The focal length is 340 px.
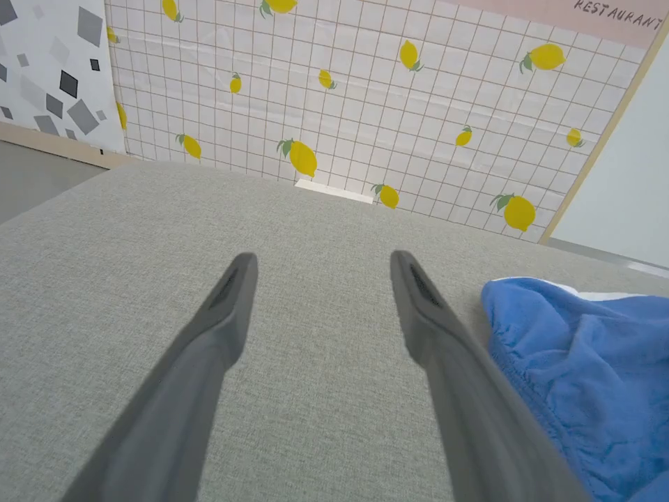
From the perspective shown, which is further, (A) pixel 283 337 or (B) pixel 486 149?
(B) pixel 486 149

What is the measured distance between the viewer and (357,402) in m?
0.21

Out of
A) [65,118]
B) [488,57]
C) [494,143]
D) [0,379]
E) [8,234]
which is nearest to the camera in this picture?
[0,379]

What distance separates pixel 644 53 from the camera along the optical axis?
2.248 feet

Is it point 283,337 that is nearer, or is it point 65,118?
point 283,337

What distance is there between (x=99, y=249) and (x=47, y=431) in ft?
0.52

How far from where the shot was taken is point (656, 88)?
0.85 m

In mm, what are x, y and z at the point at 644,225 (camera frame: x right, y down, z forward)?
(924, -76, 1050)

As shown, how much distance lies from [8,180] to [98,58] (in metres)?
0.48

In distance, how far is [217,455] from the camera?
0.17 metres

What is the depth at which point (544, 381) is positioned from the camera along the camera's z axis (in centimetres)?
21.8

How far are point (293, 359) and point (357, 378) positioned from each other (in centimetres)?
4.3

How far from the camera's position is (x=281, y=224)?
13.87 inches

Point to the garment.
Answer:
[619,377]

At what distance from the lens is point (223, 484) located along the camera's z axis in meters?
0.16

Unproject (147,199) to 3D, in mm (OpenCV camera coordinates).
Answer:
(-206, -57, 357)

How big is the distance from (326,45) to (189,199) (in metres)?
0.60

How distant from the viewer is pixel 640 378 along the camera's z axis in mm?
232

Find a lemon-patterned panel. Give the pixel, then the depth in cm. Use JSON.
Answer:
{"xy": [355, 91], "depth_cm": 81.4}
